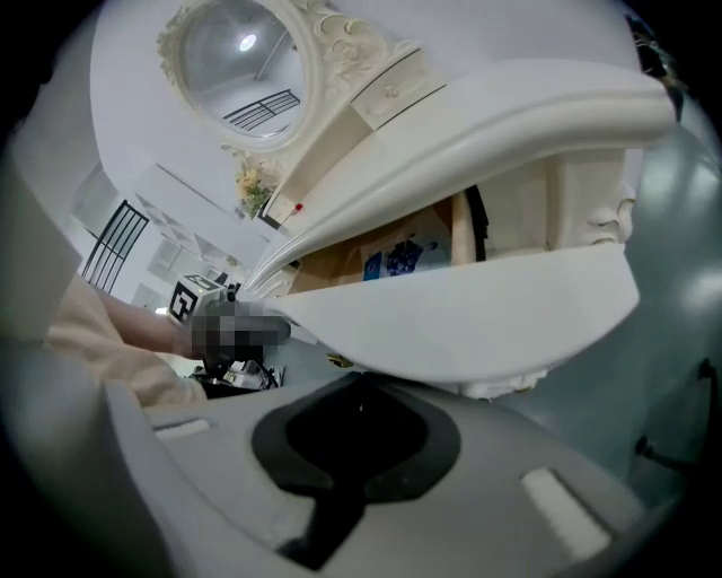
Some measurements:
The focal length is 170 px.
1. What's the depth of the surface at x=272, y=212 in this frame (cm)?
64.1
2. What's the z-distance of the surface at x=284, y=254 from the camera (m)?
0.252
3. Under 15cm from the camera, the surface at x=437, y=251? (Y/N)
N
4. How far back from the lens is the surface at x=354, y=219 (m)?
0.127
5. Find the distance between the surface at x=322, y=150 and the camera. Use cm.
39.2
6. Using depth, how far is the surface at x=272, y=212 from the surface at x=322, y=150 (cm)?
37.2
